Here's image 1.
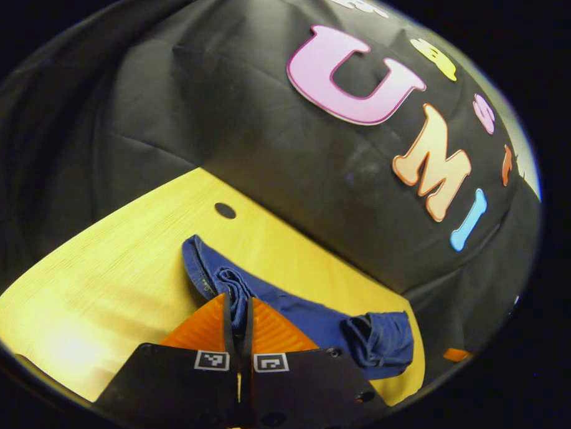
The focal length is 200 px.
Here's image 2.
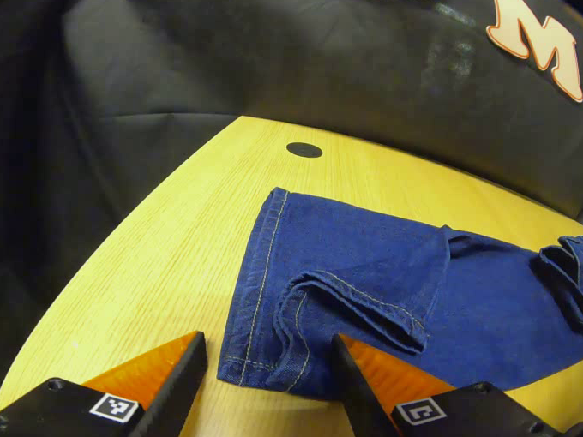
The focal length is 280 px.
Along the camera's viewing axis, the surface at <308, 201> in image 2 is 26.1 centimetres out.
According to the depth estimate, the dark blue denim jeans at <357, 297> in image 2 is 16.0 centimetres from the camera.
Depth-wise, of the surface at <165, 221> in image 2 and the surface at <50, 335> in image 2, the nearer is the surface at <50, 335> in image 2.
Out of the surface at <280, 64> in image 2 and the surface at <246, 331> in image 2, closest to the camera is the surface at <246, 331> in image 2.
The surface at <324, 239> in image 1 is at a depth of 56.5 centimetres.
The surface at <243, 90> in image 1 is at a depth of 38.1 centimetres.
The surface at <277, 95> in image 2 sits 43.8 centimetres from the camera.
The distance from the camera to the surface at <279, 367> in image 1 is 5.7 centimetres.
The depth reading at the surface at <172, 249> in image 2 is 18.9 centimetres.
